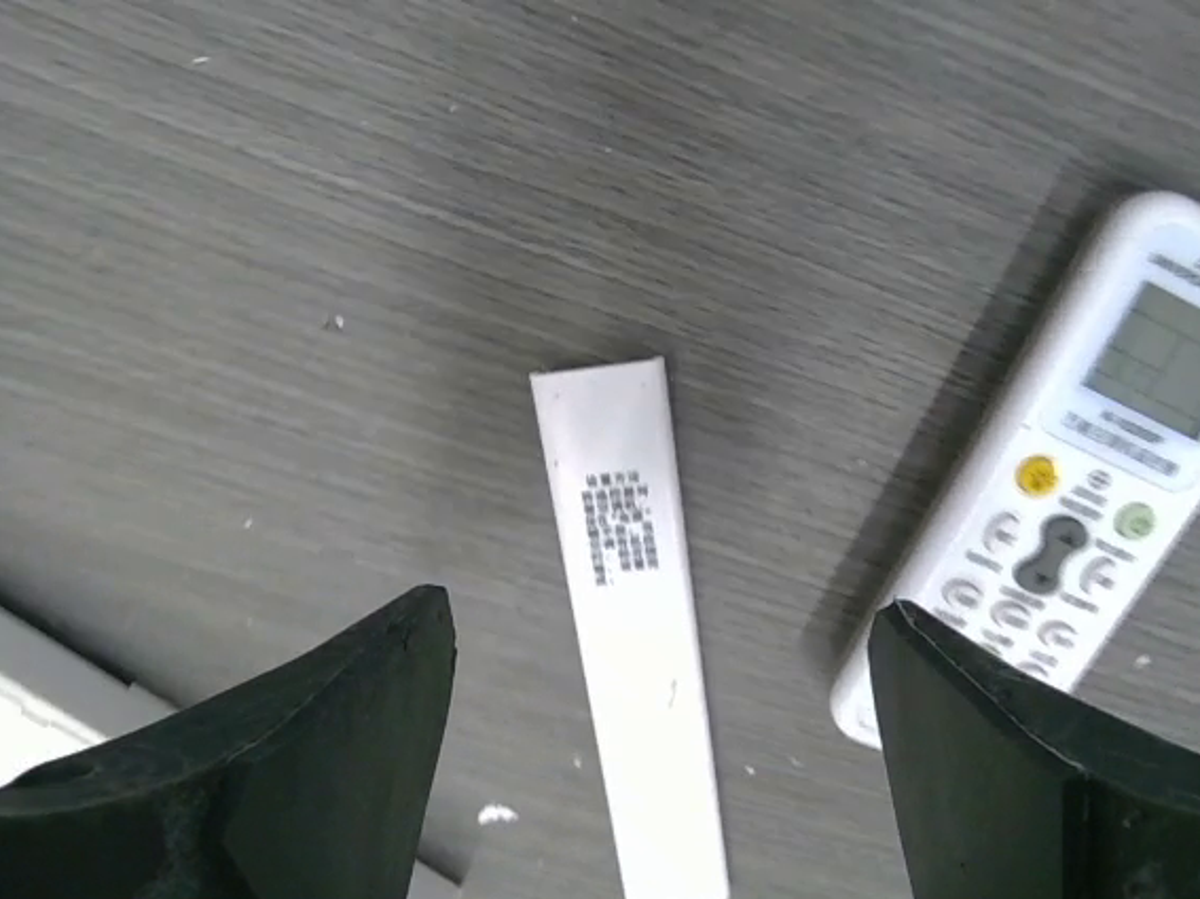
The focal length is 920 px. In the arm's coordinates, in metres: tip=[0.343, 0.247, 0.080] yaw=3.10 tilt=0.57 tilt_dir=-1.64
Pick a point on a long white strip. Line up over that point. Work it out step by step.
Long white strip: at (602, 407)
Going straight down, the gripper lands at: (658, 503)
Error right in the picture ≈ -0.012 m
Error up in the picture ≈ 0.023 m
Picture right, in the arm's axes = (cos(yaw), sin(yaw)) = (cos(3.10), sin(3.10)) = (-0.999, 0.042)
Picture up, in the arm's axes = (-sin(yaw), cos(yaw)) = (-0.042, -0.999)
Move = error right × picture right + error up × picture up = -0.012 × (-0.999, 0.042) + 0.023 × (-0.042, -0.999) = (0.011, -0.023) m
Goal = tip + move = (0.343, 0.247) + (0.011, -0.023) = (0.354, 0.224) m
Length of the move = √(0.011² + (-0.023)²) = 0.025 m
Already lined up (within 0.02 m)? 0.025 ≥ 0.02, so no
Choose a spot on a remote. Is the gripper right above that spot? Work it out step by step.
Remote: at (1186, 316)
Going straight down, the gripper lands at: (658, 503)
Error right in the picture ≈ 0.103 m
Error up in the picture ≈ 0.044 m
Picture right, in the arm's axes = (cos(yaw), sin(yaw)) = (cos(3.10), sin(3.10)) = (-0.999, 0.042)
Picture up, in the arm's axes = (-sin(yaw), cos(yaw)) = (-0.042, -0.999)
Move = error right × picture right + error up × picture up = 0.103 × (-0.999, 0.042) + 0.044 × (-0.042, -0.999) = (-0.105, -0.040) m
Goal = tip + move = (0.343, 0.247) + (-0.105, -0.040) = (0.238, 0.207) m
Length of the move = √((-0.105)² + (-0.040)²) = 0.112 m
Lined up (within 0.02 m)? 0.112 ≥ 0.02, so no
